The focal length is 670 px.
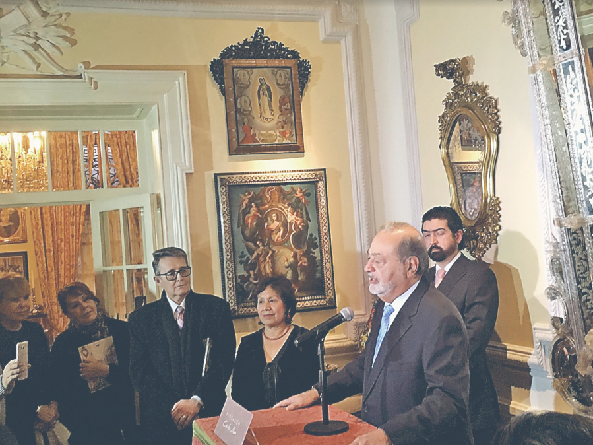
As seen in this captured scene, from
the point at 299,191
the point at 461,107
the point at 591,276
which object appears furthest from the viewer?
the point at 299,191

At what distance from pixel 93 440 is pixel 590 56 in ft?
11.1

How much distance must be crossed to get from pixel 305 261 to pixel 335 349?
676mm

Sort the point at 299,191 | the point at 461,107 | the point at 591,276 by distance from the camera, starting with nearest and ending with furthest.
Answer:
the point at 591,276, the point at 461,107, the point at 299,191

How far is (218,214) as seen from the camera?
4.74 metres

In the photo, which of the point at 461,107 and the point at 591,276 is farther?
the point at 461,107

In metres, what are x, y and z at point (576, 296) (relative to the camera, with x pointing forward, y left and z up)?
(3.21, -1.35, -0.35)

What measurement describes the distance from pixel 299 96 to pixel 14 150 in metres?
2.05

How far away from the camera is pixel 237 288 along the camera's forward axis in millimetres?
4722

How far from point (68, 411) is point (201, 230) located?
1489 mm

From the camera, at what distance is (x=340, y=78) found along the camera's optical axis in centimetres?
508

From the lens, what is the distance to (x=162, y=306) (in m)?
3.97

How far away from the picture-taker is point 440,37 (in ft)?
14.4

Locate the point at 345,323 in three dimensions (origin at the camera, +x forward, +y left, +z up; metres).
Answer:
(4.97, -0.36, -0.75)

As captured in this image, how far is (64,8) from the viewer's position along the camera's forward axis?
4.42 m

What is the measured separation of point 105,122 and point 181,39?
836 millimetres

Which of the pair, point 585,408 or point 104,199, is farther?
point 104,199

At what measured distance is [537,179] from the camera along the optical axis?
11.9 ft

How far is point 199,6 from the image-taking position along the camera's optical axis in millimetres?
4742

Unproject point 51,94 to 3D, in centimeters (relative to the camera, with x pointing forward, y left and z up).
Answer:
(444, 164, 86)

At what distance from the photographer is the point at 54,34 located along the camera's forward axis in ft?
13.7

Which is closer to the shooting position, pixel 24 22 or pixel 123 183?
pixel 24 22

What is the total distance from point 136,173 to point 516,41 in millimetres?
2957
